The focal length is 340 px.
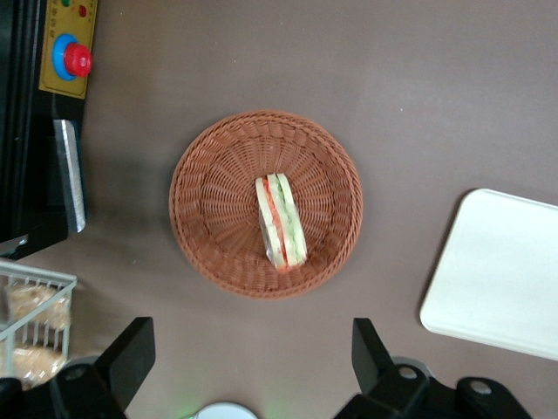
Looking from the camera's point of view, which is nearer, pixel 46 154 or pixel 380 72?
pixel 46 154

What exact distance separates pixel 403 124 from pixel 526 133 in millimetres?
192

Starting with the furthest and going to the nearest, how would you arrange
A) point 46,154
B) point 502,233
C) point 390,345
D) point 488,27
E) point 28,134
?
point 390,345, point 502,233, point 488,27, point 46,154, point 28,134

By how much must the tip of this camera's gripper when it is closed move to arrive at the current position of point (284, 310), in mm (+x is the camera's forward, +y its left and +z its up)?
(444, -18, -120)

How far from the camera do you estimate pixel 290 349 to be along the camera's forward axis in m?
0.626

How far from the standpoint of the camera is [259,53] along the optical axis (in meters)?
0.506

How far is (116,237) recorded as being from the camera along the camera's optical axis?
582 mm

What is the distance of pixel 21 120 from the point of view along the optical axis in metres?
0.397

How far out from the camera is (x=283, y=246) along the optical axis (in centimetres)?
46.1

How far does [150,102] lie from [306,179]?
0.272 meters

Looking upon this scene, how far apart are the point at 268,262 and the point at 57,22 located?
43.4cm

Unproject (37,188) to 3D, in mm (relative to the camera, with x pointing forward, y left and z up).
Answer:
(448, 326, 33)

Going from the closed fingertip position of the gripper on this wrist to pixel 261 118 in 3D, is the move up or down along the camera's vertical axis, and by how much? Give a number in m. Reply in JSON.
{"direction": "up", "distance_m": 0.187}

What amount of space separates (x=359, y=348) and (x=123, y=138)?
0.527m

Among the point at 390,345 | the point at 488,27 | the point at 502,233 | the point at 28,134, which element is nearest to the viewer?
the point at 28,134

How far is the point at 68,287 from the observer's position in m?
0.573

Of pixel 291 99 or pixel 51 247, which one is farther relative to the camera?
pixel 51 247

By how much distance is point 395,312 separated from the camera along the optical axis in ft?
1.974

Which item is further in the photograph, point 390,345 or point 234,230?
point 390,345

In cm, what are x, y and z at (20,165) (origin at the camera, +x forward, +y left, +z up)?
(40.9, 31.8, 5.9)

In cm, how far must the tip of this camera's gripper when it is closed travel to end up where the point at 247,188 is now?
39.3

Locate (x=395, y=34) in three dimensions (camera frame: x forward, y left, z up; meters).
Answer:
(0.494, -0.168, 0.264)

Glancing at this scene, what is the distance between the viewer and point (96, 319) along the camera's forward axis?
2.036 ft

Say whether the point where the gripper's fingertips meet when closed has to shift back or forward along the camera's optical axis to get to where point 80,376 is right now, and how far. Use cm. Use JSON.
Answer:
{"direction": "back", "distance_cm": 6.1}

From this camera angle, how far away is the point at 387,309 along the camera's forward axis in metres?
0.601

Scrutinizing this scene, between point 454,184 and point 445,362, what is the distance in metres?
0.333

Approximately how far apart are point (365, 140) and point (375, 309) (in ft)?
0.973
